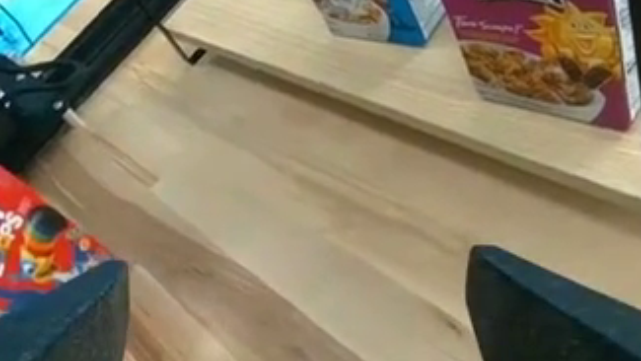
Question: Has the surface at (x=105, y=196) got more than 300 millimetres of space between it and the camera? Reply YES or NO.
Answer: YES

Question: Has the surface at (x=620, y=279) got more than 600 millimetres of space between it and the camera? Reply YES or NO.
Answer: NO

Question: Has the surface at (x=265, y=206) got more than 200 millimetres of space between it and the camera? Reply YES or NO.
Answer: YES

